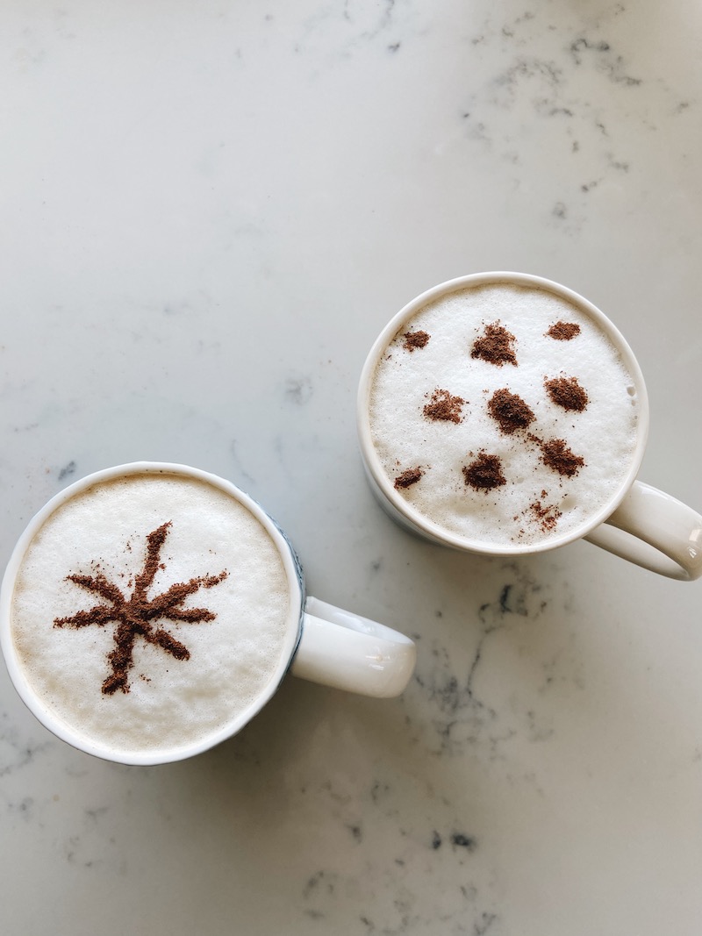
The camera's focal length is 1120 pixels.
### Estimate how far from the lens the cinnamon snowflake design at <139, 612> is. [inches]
Estimated at 12.3 inches.

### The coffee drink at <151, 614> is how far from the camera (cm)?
It's roughly 31.4 centimetres from the lens.

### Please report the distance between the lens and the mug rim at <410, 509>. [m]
Approximately 0.326 metres.

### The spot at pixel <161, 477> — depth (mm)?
Depth: 332 millimetres.

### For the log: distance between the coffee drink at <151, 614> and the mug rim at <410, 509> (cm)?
Estimated: 8.0 centimetres.

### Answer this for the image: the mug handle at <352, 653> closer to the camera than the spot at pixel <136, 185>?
yep

